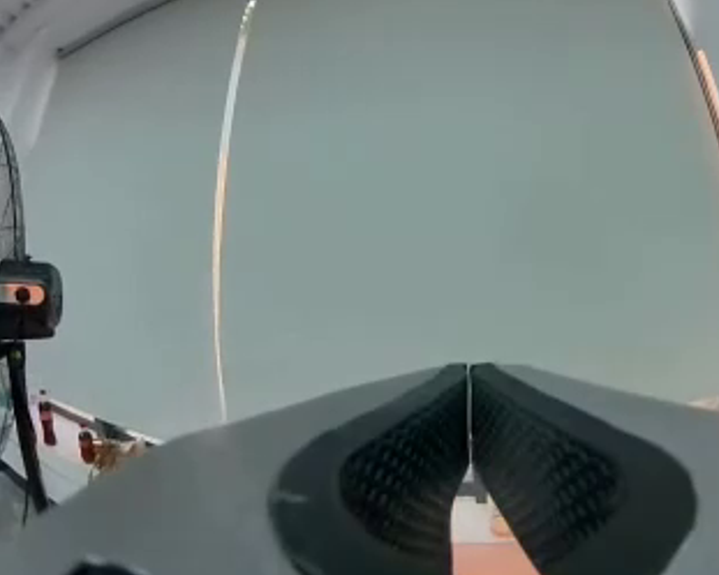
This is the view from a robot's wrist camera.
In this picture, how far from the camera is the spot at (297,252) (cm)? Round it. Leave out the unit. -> 114
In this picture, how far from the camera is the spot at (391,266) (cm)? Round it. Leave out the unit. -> 103
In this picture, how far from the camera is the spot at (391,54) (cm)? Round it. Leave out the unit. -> 103
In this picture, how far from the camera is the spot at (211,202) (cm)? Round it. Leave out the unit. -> 127
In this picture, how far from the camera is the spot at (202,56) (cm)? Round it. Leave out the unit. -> 133
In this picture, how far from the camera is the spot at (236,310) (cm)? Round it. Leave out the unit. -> 122
